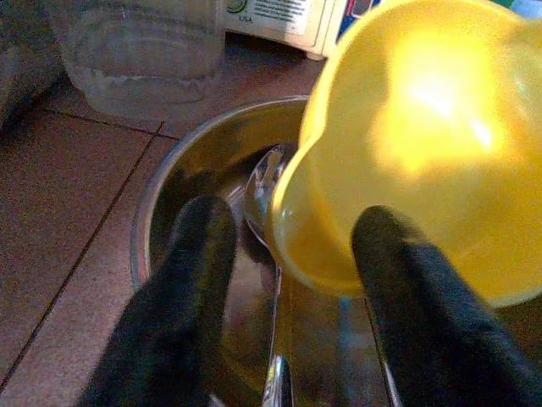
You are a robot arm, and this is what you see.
What's the camera depth reading for the surface at x=229, y=137? Measure in m. Leave out the unit. Answer: 0.163
What's the camera depth reading for the surface at x=292, y=183? Measure in m. Leave out the unit. Answer: 0.105
What's the camera depth reading for the surface at x=79, y=298? Measure in m. Leave out the unit. Answer: 0.128
What's the camera depth reading for the surface at x=511, y=302? Measure in m. Leave out the unit. Answer: 0.112
What's the camera depth reading for the surface at x=123, y=232? Measure in m. Leave out the unit. Answer: 0.148
